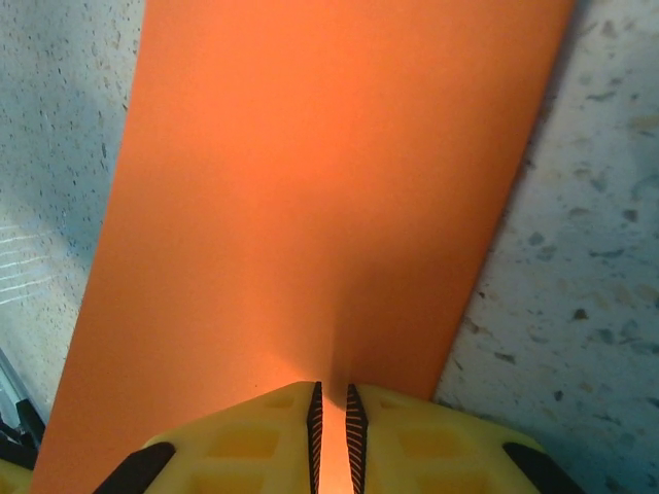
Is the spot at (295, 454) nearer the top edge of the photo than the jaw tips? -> no
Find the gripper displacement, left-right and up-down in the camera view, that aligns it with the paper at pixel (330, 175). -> left by 0.2 centimetres, up by 5.0 centimetres
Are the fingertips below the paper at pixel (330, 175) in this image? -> yes
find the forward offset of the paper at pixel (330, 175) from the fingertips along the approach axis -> 1.1 centimetres
